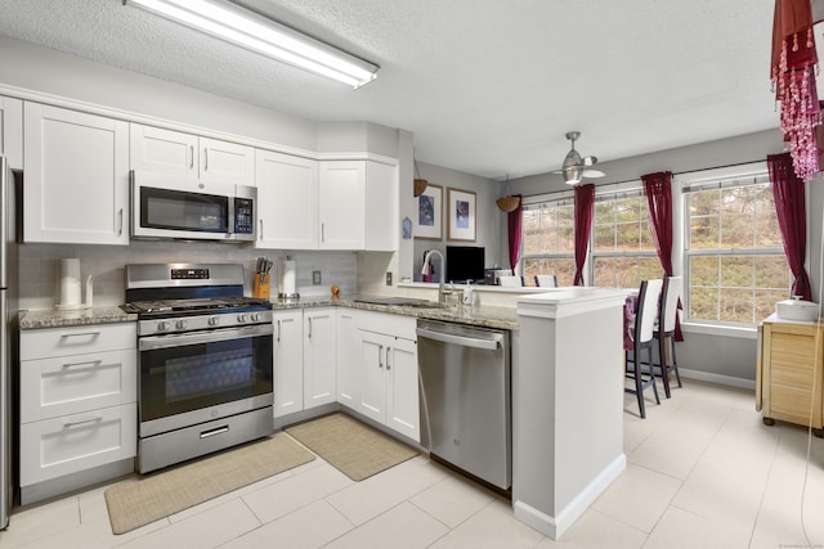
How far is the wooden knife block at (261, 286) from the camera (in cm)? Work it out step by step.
Opposite edges: (262, 273), (262, 299)
Physical size ≈ 22.1 cm
Apparent size = 299 - 273 = 26 px
Focal length ≈ 400 px
Depth = focal length · physical size / apparent size = 400 · 22.1 / 26 = 340.0 cm
